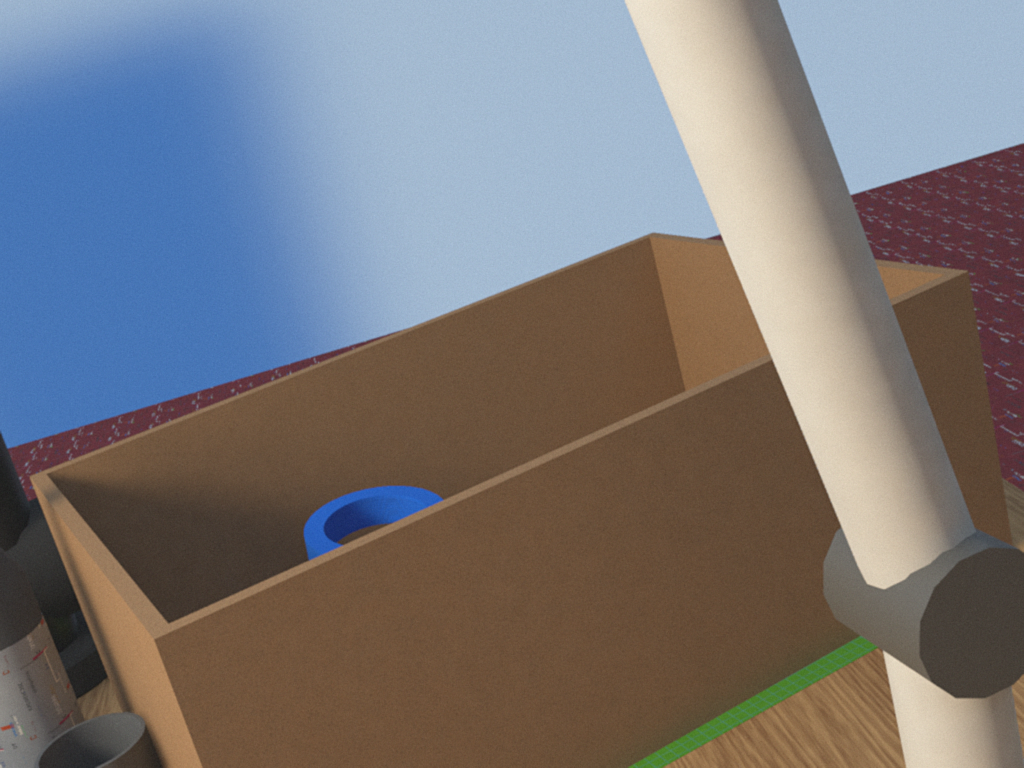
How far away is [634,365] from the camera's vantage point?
1.336 m

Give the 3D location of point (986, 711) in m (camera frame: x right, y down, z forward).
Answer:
(0.228, 0.157, 0.680)

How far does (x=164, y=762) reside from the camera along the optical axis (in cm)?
98.7

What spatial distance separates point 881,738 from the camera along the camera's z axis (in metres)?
0.879

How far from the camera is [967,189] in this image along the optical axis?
5557 millimetres

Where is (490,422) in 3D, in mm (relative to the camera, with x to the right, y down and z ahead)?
(-19, 35, 1274)

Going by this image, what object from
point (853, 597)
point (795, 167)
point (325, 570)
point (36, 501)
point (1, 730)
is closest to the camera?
point (795, 167)

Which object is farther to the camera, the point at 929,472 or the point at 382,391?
the point at 382,391

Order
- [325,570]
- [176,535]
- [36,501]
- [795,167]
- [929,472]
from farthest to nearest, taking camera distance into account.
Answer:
[36,501] > [176,535] > [325,570] > [929,472] > [795,167]

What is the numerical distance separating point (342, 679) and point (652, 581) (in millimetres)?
213

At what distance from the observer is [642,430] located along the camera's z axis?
880mm

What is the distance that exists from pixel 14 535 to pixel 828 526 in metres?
0.682

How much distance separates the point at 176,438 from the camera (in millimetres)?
1142

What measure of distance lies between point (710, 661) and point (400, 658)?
0.226 meters

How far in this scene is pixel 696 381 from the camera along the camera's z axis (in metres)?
1.344

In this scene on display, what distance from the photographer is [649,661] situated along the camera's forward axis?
91.2 cm

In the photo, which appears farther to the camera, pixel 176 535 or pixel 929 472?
pixel 176 535

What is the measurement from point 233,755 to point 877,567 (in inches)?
14.57

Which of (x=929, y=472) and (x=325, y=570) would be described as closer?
(x=929, y=472)

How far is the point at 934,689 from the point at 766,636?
0.919 ft

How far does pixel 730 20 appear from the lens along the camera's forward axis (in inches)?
22.00

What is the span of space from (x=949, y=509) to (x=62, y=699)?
0.659 metres

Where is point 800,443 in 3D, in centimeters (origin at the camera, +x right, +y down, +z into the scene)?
(19.2, 4.0, 94.1)
